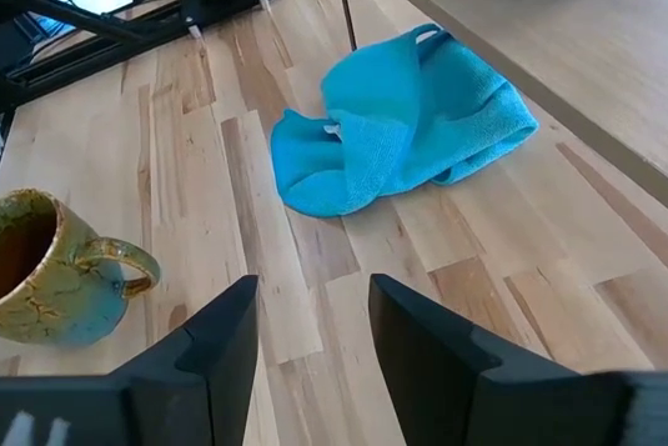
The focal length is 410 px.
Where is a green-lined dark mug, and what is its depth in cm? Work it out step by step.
Pixel: (28, 282)
Edges: (6, 337), (78, 216)
Apparent size = √((78 - 6)² + (337 - 216)²) = 141 px
Actual size ≈ 9.3 cm
Distance = focal length · actual size / apparent size = 410 · 9.3 / 141 = 27.0 cm
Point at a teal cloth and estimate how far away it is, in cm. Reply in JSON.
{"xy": [430, 115], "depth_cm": 34.5}
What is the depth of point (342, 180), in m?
0.34
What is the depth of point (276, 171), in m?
0.37
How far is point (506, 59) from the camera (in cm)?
19.0
